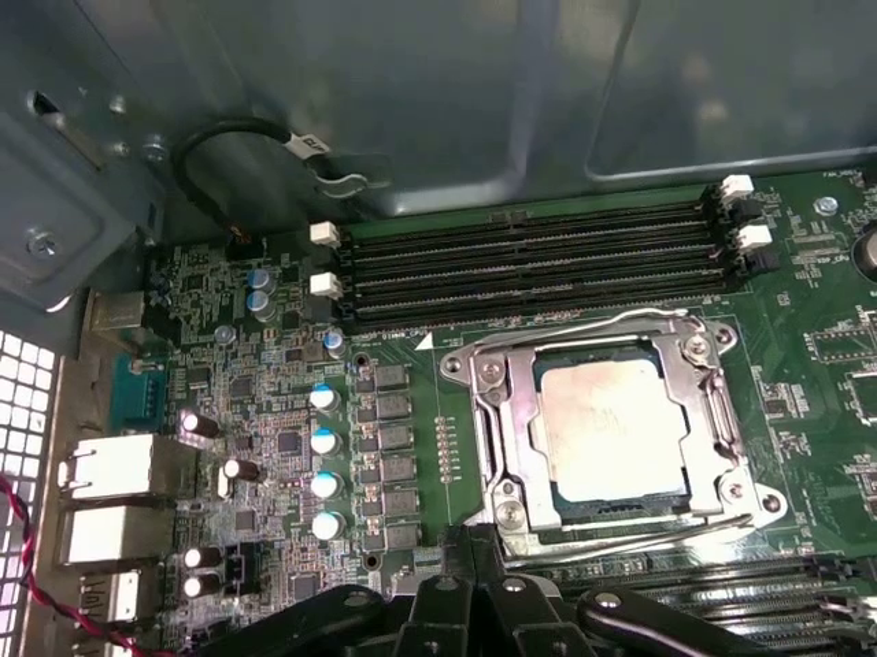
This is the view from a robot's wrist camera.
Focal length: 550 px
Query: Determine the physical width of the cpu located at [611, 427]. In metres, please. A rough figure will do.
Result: About 0.05 metres
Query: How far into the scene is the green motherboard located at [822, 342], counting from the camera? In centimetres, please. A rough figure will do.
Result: About 19 centimetres
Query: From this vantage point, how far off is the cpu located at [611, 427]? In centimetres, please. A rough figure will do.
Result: About 17 centimetres
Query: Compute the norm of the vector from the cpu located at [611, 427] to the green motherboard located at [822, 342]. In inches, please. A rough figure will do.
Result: About 3 inches
